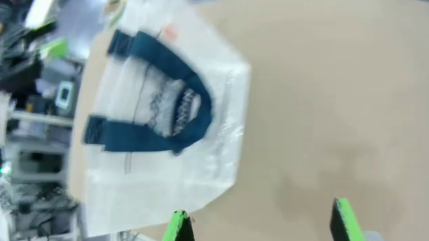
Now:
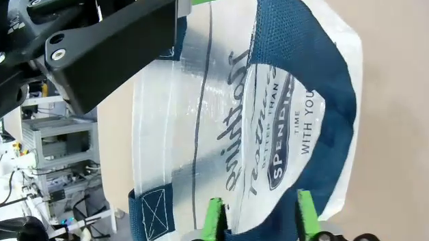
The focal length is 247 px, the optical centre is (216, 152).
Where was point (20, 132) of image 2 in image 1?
[3, 139]
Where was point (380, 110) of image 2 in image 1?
[263, 110]
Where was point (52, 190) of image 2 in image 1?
[21, 202]
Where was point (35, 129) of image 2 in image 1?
[16, 141]
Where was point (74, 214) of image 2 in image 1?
[38, 231]
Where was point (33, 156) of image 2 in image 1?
[10, 165]
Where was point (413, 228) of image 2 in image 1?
[302, 206]
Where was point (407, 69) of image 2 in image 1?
[285, 79]
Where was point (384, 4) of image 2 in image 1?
[272, 35]
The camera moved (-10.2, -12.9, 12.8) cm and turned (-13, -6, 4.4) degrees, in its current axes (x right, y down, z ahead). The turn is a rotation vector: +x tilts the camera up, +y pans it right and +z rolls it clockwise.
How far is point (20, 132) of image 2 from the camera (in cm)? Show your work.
Match in image 1: (3, 139)
Lens distortion: too large to triangulate
Depth ≈ 108.4 cm
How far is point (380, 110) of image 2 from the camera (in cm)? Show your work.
Match in image 1: (263, 110)
Lens distortion: too large to triangulate
Depth ≈ 28.3 cm
